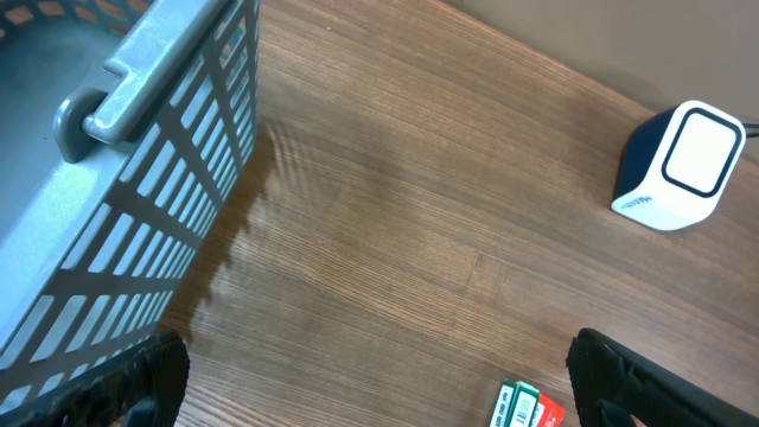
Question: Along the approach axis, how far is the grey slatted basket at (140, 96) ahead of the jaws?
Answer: 4 cm

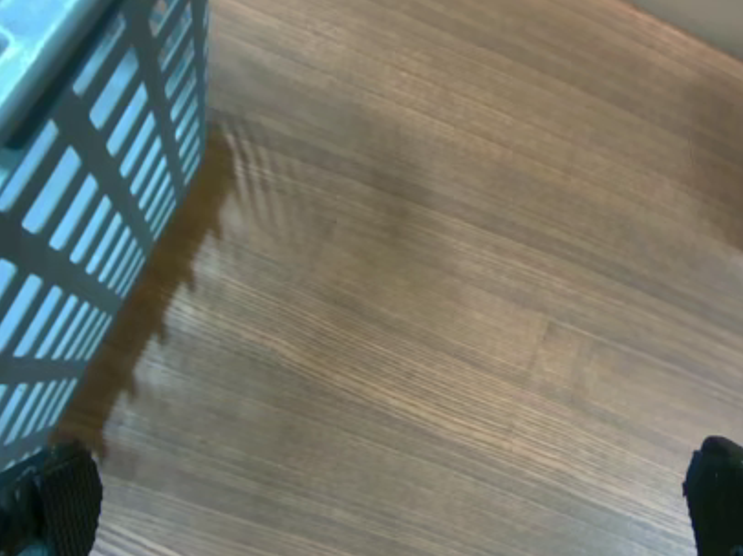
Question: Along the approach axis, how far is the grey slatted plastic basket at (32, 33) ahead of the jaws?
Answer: 5 cm

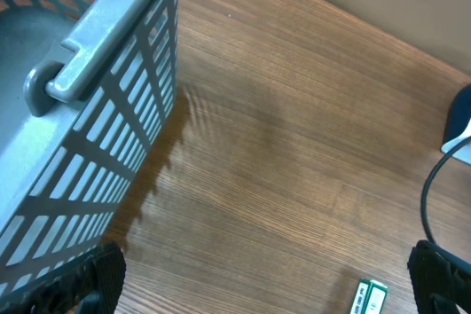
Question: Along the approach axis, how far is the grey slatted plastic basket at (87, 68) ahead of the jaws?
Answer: 4 cm

